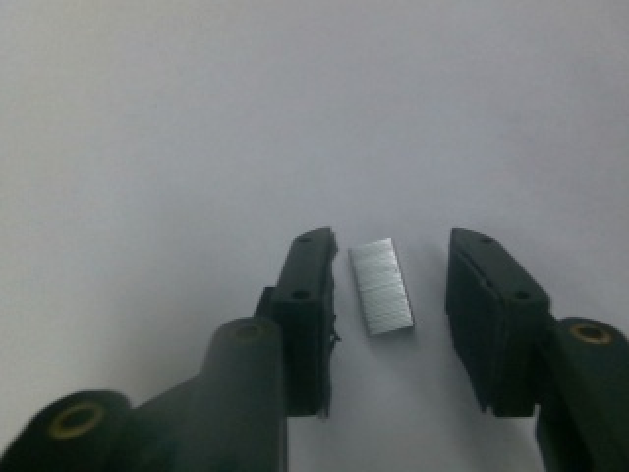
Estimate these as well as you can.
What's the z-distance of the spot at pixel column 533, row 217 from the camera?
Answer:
11.6 cm
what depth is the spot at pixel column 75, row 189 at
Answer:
14.8 cm
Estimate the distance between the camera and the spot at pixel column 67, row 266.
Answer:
14.1 cm
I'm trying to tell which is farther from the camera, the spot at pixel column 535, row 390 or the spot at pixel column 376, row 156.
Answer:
the spot at pixel column 376, row 156
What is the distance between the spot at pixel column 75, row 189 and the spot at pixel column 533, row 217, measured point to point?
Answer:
14.5 cm
